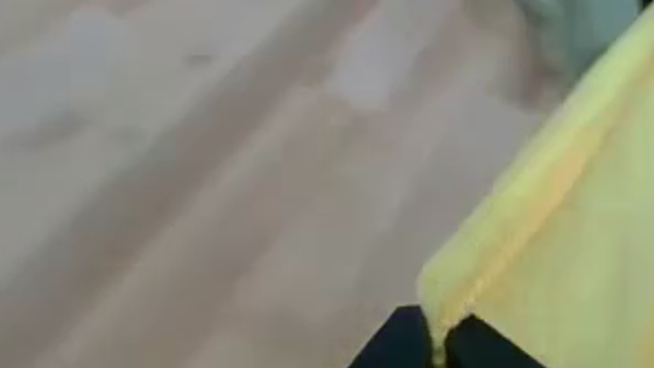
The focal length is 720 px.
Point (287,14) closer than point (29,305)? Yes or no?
no
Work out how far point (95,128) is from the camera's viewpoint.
35.8 cm
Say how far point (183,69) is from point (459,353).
34.1 cm
